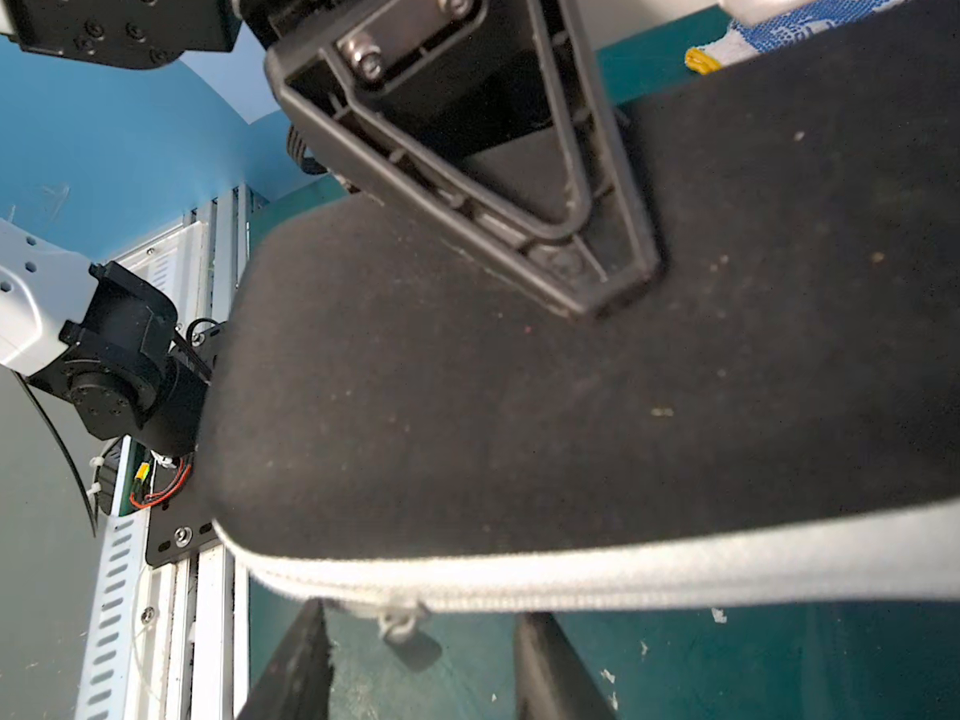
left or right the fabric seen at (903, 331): right
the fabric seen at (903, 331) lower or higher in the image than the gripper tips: higher
